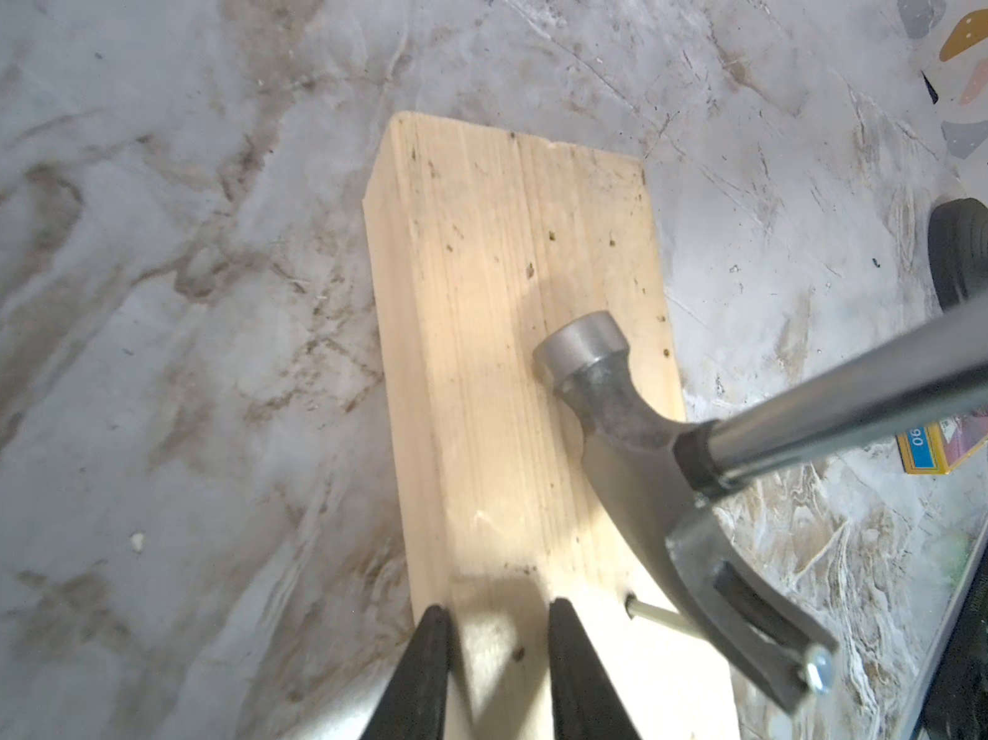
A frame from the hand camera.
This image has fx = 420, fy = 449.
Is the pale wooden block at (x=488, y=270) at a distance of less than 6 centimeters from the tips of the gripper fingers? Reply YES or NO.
NO
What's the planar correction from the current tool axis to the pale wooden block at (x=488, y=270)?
left: 0.2 centimeters; up: 6.5 centimeters
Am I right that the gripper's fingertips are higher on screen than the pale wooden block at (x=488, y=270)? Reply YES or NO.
NO
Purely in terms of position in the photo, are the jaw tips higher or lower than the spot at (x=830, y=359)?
lower
